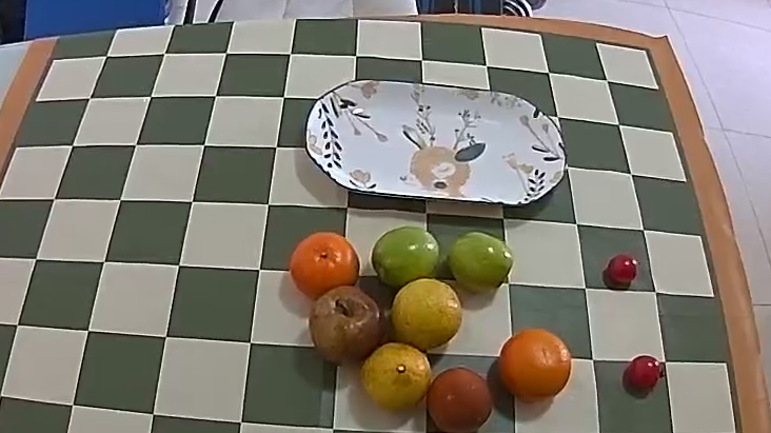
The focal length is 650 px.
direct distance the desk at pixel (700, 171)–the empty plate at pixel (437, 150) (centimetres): 32.9
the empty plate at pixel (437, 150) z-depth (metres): 0.675
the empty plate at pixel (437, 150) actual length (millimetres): 283
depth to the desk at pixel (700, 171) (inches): 26.7
